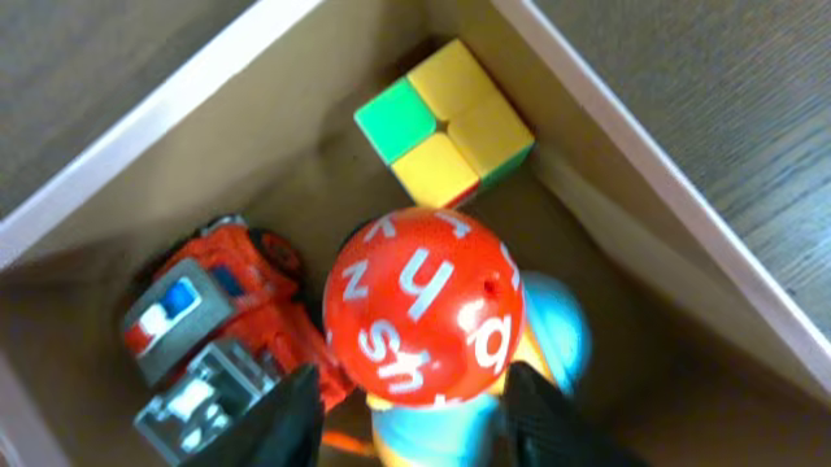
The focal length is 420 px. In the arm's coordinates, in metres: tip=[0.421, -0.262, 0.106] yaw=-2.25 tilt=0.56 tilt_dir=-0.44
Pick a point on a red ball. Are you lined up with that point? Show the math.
Red ball: pixel (425, 304)
Where the gripper would land: (421, 367)
Offset right in the image ≈ 0.001 m
Offset up in the image ≈ 0.016 m
Image right, in the arm's axes = (cos(yaw), sin(yaw)) = (cos(-2.25), sin(-2.25)) = (-0.628, -0.778)
Image up, in the arm's axes = (-sin(yaw), cos(yaw)) = (0.778, -0.628)
Move = offset right × image right + offset up × image up = 0.001 × (-0.628, -0.778) + 0.016 × (0.778, -0.628) = (0.012, -0.011) m
New position = tip + move = (0.421, -0.262) + (0.012, -0.011) = (0.433, -0.273) m
Length of the move = √(0.012² + (-0.011)²) = 0.016 m
Lined up (within 0.02 m)? 0.016 < 0.02, so yes
